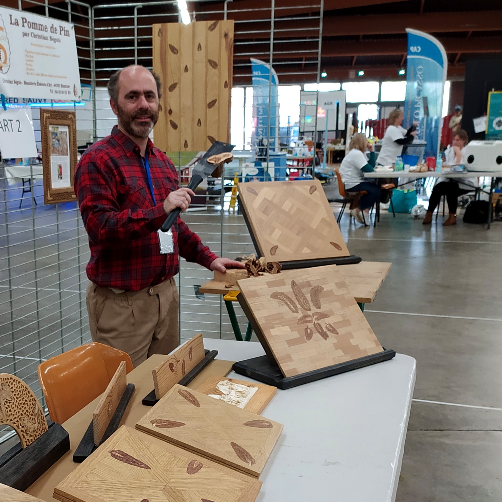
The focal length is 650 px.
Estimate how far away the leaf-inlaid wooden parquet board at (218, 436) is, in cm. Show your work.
Edges: (154, 405), (271, 452)
Real size: about 26.5 cm
Apparent size = sqrt((271 - 154)^2 + (452 - 405)^2) = 126 px
Distance from the camera = focal length * real size / apparent size = 650 * 26.5 / 126 = 136.7 cm
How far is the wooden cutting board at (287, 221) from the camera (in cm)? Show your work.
Edges: (238, 184), (348, 255)
Real size: about 41.1 cm
Apparent size = sqrt((348 - 238)^2 + (255 - 184)^2) = 131 px
Distance from the camera = focal length * real size / apparent size = 650 * 41.1 / 131 = 203.9 cm
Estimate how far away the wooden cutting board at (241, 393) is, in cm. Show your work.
Edges: (201, 385), (269, 402)
Real size: about 17.6 cm
Apparent size = sqrt((269 - 201)^2 + (402 - 385)^2) = 70 px
Distance from the camera = focal length * real size / apparent size = 650 * 17.6 / 70 = 163.4 cm
